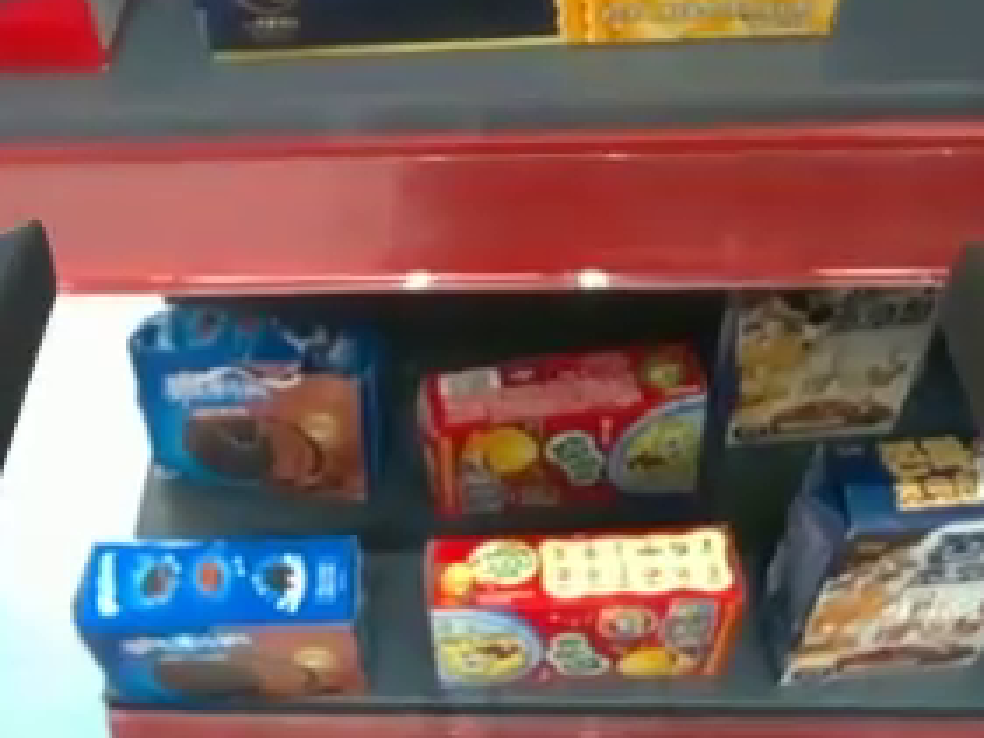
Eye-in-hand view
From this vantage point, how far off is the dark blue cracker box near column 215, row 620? around 0.502m
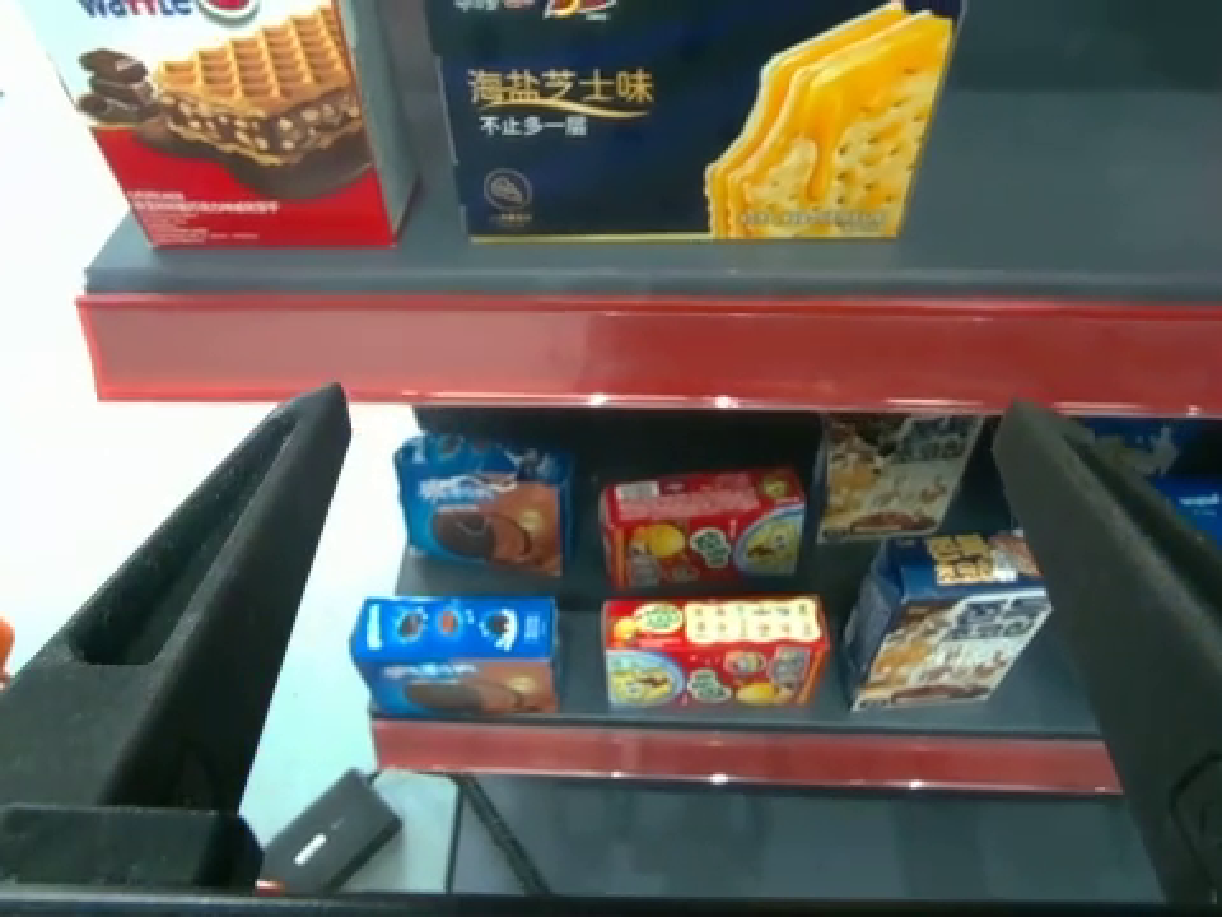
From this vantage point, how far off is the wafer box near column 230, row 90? around 0.250m
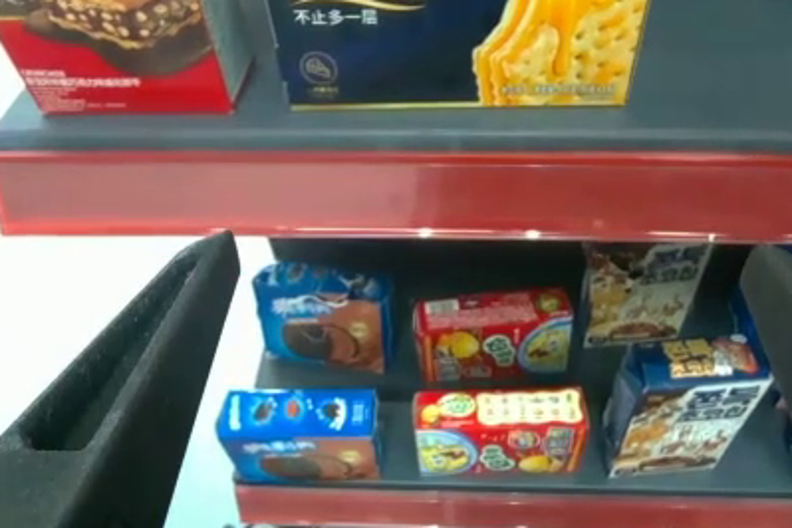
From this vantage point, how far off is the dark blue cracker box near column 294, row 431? around 0.511m
